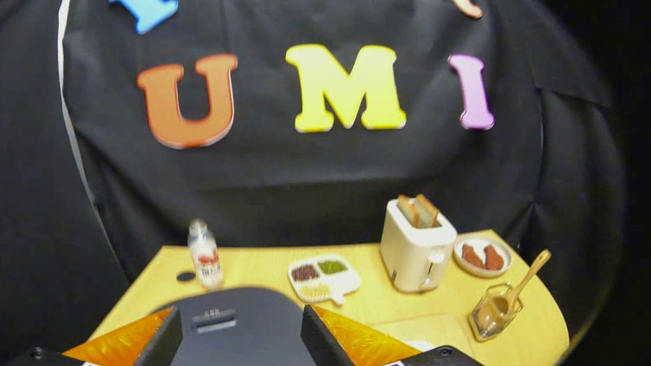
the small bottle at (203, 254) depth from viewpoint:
46.9 cm
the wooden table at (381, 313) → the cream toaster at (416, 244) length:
16.7 cm
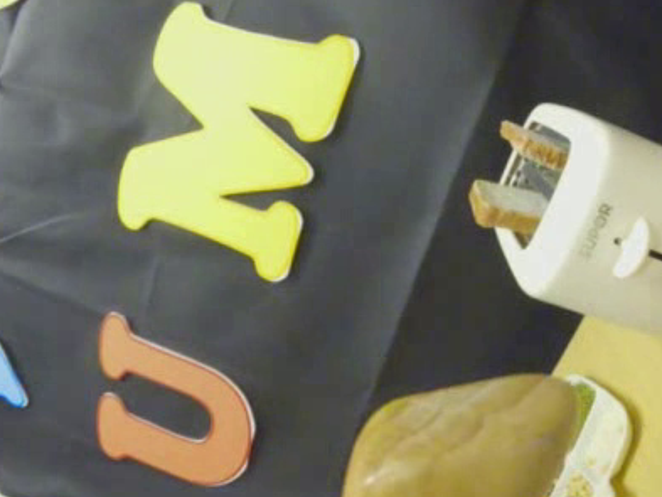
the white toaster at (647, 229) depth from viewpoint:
26.4 cm
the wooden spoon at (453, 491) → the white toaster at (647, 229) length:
25.7 cm
